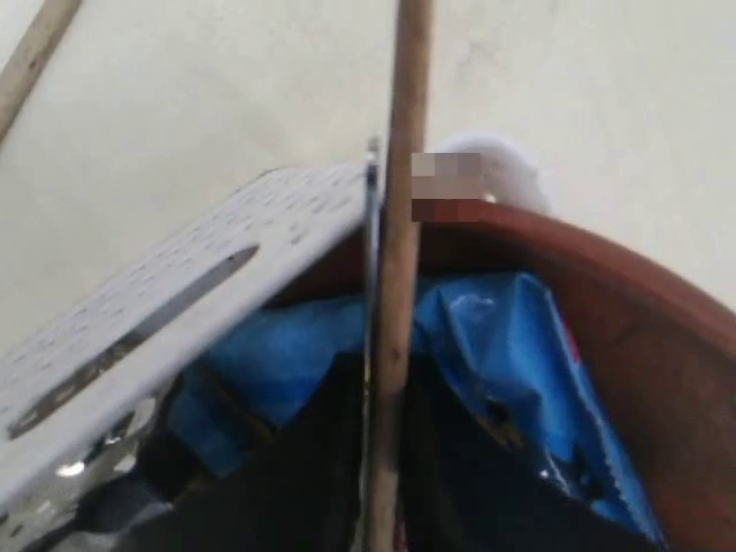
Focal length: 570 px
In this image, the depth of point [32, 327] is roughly 15.5 cm.
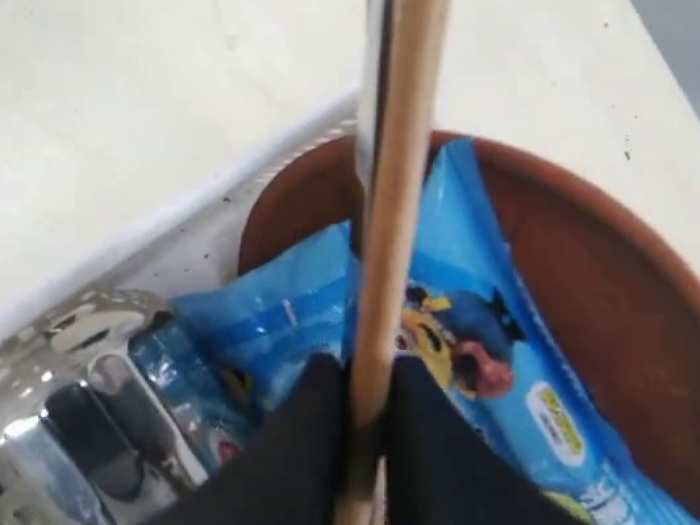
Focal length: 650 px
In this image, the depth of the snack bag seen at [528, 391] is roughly 14.1 cm.
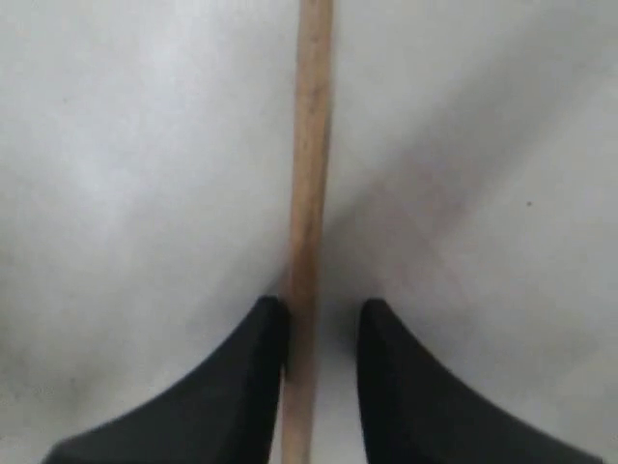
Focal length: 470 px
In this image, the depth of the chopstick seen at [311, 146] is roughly 10.3 cm.
